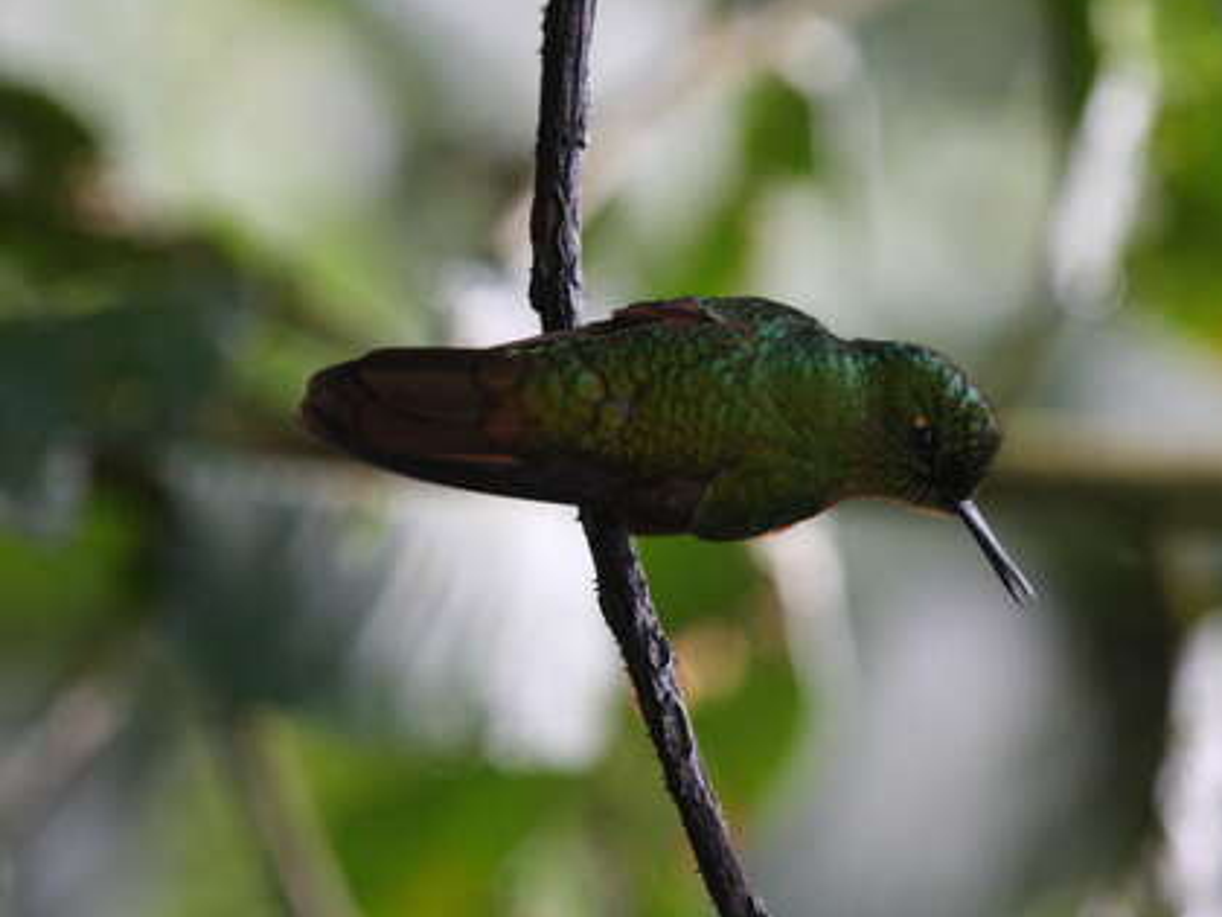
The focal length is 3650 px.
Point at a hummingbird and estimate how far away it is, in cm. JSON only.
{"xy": [679, 420], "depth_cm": 45.3}
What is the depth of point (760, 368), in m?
0.463
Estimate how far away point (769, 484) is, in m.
0.452
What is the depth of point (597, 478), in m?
0.444
